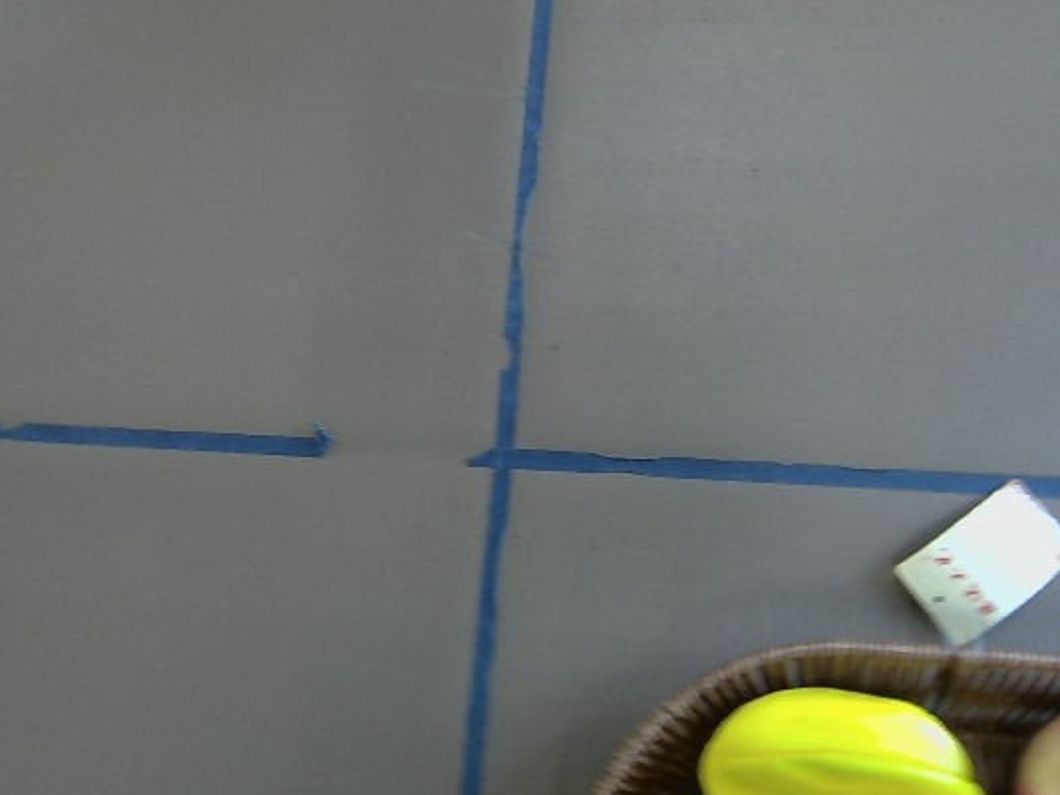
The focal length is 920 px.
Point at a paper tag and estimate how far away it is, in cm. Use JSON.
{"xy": [1009, 547], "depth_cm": 42.7}
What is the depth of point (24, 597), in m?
0.44
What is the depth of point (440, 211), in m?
0.47
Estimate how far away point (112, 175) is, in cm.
48.5
